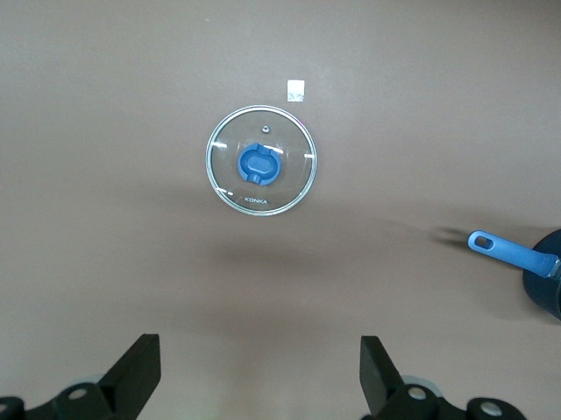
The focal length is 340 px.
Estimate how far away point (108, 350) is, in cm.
60.3
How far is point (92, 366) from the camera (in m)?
0.611
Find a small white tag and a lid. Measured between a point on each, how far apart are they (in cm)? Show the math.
Small white tag: pixel (297, 88), depth ≈ 50.5 cm
Lid: pixel (261, 160), depth ≈ 51.3 cm
Gap across the image ≈ 11.9 cm
Depth gap = 51.3 - 50.5 = 0.8 cm
Straight-line distance = √(gap across the image² + depth gap²) = √(11.9² + 0.8²) = 11.9 cm
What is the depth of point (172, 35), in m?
0.486
